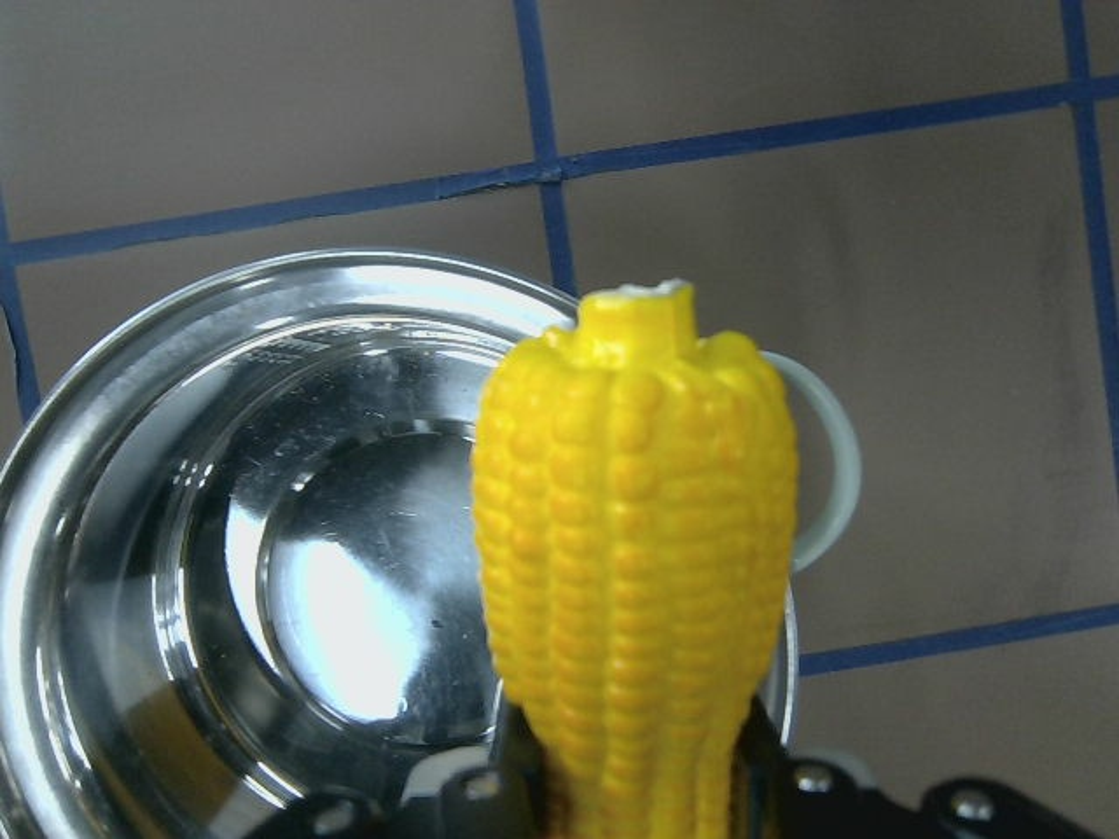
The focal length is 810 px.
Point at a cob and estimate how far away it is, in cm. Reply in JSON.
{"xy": [635, 450], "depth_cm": 11.7}
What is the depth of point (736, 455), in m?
0.119
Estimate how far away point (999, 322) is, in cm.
36.7
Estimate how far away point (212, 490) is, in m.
0.304
